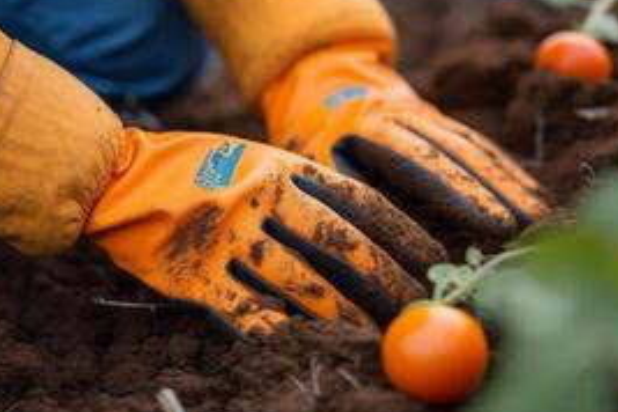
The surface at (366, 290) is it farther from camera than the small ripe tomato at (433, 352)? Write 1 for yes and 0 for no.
1
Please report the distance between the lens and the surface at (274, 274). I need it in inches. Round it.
From the lens, the surface at (274, 274) is about 47 inches away.
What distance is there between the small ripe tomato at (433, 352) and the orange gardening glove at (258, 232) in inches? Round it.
The segment joining the small ripe tomato at (433, 352) and the orange gardening glove at (258, 232) has a length of 8 inches.
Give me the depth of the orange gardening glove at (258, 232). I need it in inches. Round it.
From the viewpoint of this photo, the orange gardening glove at (258, 232) is 48 inches away.
